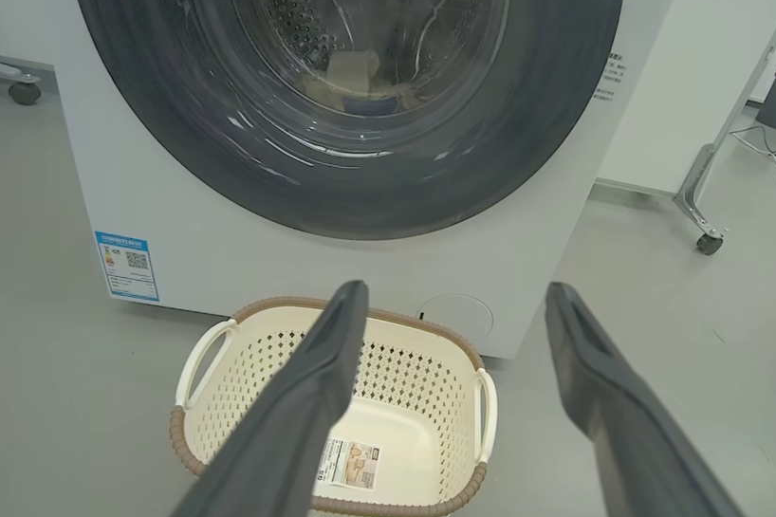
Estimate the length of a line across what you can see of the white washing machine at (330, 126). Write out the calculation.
Actual size ≈ 58.8 cm
Edges: (68, 126), (615, 126)
Size in pixels = 615 - 68 = 547 px
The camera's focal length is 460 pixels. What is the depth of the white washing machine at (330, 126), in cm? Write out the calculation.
Depth = focal length × actual size / size in pixels = 460 × 58.8 / 547 = 49.4 cm
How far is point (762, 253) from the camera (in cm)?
129.3
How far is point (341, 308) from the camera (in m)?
0.098
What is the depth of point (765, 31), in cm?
109.1
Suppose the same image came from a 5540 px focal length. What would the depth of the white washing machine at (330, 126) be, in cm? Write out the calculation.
Depth = focal length × actual size / size in pixels = 5540 × 58.8 / 547 = 595.5 cm
